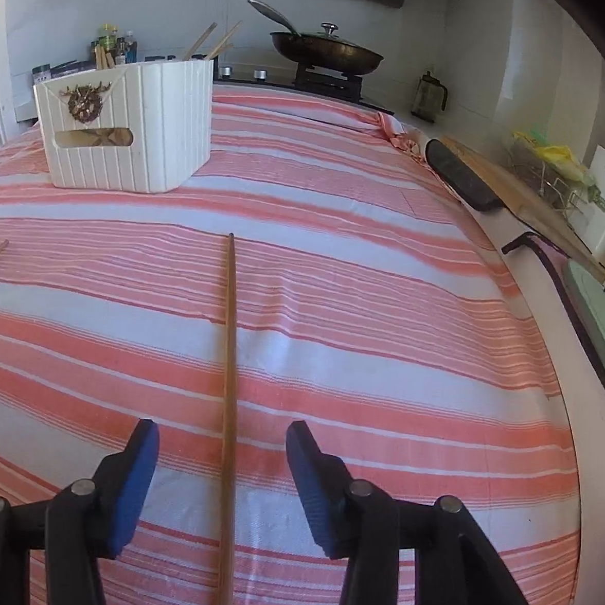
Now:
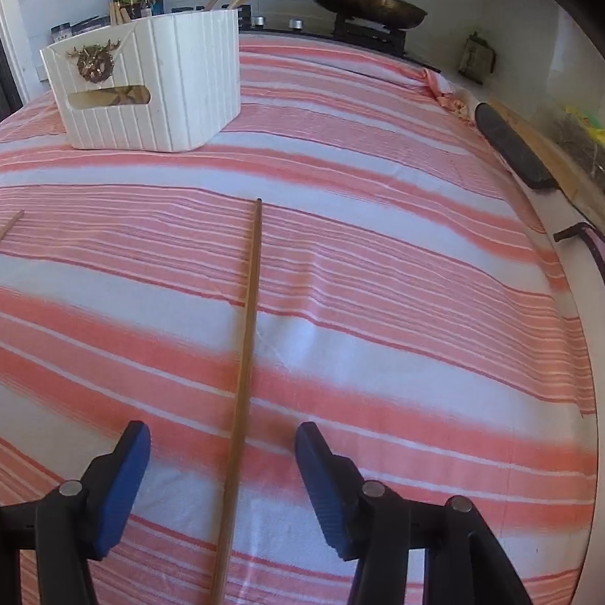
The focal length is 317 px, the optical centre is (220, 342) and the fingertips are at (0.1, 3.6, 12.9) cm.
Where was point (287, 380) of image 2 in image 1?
[269, 385]
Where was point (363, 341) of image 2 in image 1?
[333, 349]
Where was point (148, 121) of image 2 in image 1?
[129, 163]
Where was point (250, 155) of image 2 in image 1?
[221, 196]
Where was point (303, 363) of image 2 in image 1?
[282, 369]
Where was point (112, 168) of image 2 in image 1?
[94, 206]
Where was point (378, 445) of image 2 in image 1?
[357, 436]
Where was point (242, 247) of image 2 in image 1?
[218, 274]
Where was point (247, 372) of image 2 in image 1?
[233, 379]
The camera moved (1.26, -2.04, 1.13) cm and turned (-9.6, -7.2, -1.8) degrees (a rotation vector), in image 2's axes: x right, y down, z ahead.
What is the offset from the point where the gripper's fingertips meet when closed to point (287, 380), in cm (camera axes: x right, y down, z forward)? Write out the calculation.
Same point in image 1: (269, 385)
Lens distortion: small
Without the rotation = (269, 385) rotated by (9.6, 7.2, 1.8) degrees = (310, 334)
Disparity in y = 334 − 380 = -46 px
Pixels from centre = 334 − 342 = -8 px
Depth = (focal length × move down − pixels from centre × move ahead) / disparity = (317 × (-2.04) − (-8) × 1.13) / (-46) = (-646.68 − (-9.04)) / (-46) = -637.64 / (-46) = 13.9 cm
Right of the camera = (x − centre x) × depth / focal length = (287 − 220) × 13.9 / 317 = 2.9 cm
Down from the camera = (y − centre y) × depth / focal length = (380 − 342) × 13.9 / 317 = 1.7 cm
From the fingertips = (right, down, depth) − fingertips = (2.9, 1.7, 13.9) − (0.1, 3.6, 12.9) = (2.8, -1.9, 1.0) cm
Between the fingers? maybe
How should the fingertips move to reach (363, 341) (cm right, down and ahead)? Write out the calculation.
Same point in image 1: (333, 349)
Lens distortion: small
Without the rotation = (333, 349) rotated by (9.6, 7.2, 1.8) degrees = (382, 299)
Disparity in y = 299 − 341 = -42 px
Pixels from centre = 299 − 342 = -43 px
Depth = (focal length × move down − pixels from centre × move ahead) / disparity = (317 × (-2.04) − (-43) × 1.13) / (-42) = (-646.68 − (-48.59)) / (-42) = -598.09 / (-42) = 14.2 cm
Right of the camera ≈ 6.9 cm
Down from the camera ≈ 0.0 cm
From the fingertips = (right, down, depth) − fingertips = (6.9, 0.0, 14.2) − (0.1, 3.6, 12.9) = (6.8, -3.6, 1.3) cm
Between the fingers? no
